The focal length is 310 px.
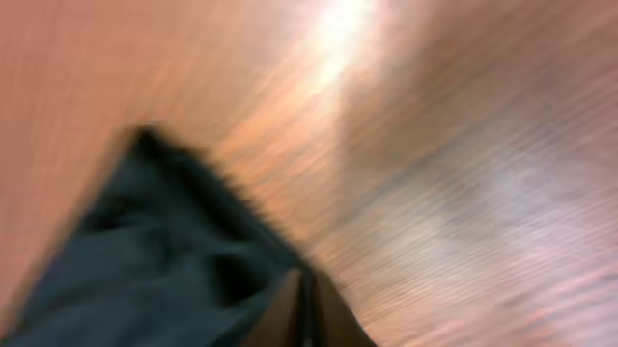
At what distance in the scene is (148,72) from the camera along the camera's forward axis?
0.542ft

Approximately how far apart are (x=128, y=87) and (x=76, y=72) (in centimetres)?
3.5

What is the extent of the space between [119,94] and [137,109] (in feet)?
0.043

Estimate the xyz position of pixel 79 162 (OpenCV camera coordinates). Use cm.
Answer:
(-15.1, -0.6, 20.7)

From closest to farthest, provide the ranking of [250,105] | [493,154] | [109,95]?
[493,154]
[250,105]
[109,95]

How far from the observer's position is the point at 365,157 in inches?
6.03

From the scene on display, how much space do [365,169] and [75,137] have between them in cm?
18.3

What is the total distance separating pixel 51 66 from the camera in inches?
7.11

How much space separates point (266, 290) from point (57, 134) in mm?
170

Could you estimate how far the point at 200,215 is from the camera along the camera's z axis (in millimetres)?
198

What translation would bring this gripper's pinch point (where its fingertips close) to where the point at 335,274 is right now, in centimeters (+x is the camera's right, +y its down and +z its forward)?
(1.8, 2.7, 9.4)

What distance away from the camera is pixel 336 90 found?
0.143 metres

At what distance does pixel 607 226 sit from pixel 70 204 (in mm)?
318

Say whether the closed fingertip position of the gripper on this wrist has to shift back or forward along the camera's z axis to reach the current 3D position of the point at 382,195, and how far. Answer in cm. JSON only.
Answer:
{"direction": "forward", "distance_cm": 6.4}

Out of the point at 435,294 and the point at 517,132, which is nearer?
the point at 517,132

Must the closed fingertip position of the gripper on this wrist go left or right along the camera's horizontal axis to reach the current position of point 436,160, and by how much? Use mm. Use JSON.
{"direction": "right", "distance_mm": 61}

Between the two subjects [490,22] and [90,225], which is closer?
[490,22]

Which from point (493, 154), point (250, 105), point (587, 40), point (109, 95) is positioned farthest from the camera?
point (109, 95)

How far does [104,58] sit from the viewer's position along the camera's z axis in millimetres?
169

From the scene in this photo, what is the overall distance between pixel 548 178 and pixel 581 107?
0.103 ft

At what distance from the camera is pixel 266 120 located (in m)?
0.159

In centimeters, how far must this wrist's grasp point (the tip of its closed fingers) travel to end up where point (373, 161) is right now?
7.8

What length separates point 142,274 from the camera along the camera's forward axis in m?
0.237

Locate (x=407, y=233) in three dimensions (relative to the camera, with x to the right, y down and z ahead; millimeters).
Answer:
(53, 32, 164)

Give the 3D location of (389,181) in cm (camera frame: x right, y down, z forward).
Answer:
(4.1, 0.5, 15.5)

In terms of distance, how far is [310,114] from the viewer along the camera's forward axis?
0.151m

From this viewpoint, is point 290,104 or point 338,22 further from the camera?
point 290,104
